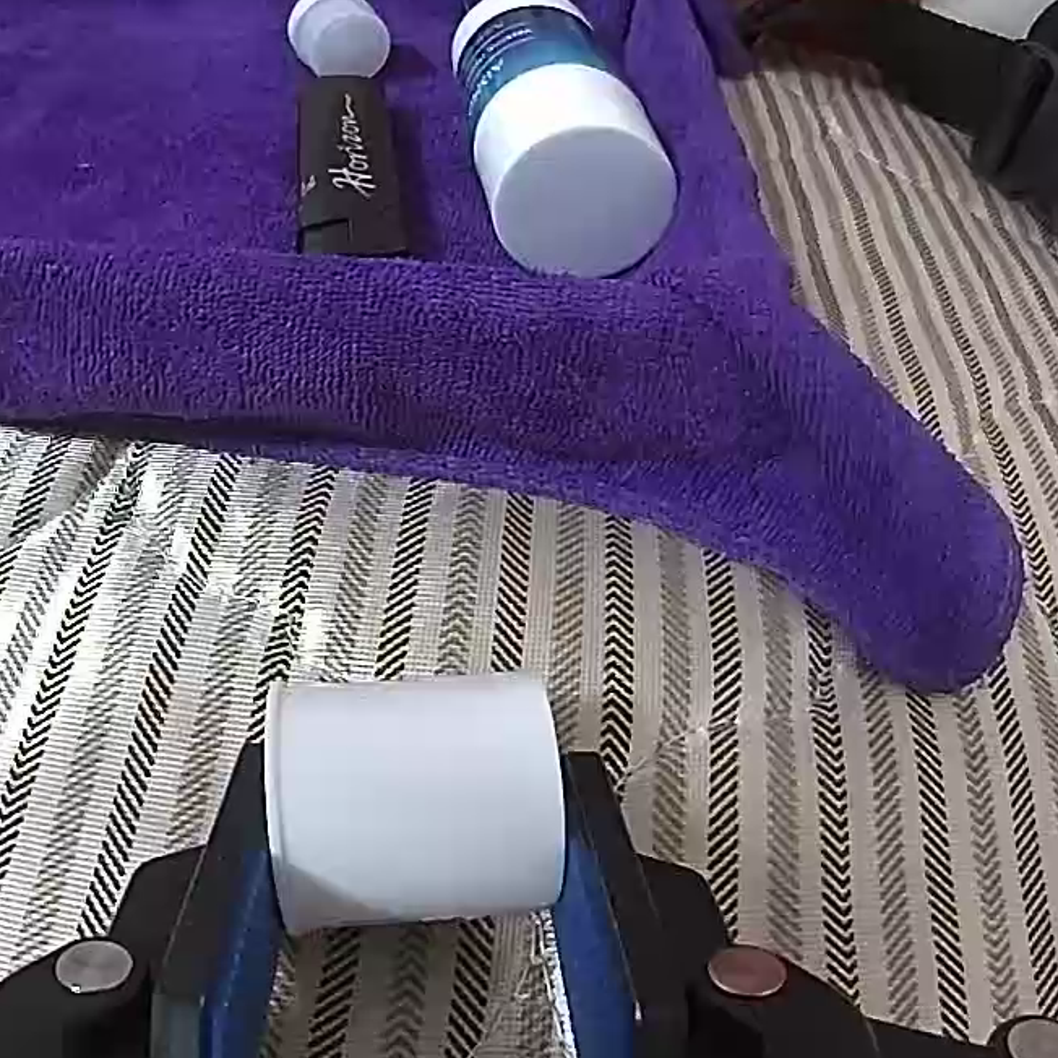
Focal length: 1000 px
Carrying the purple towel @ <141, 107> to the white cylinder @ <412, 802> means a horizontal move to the right in the frame.
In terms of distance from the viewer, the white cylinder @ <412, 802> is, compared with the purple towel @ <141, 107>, closer.
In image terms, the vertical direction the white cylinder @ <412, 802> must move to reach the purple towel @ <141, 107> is up.
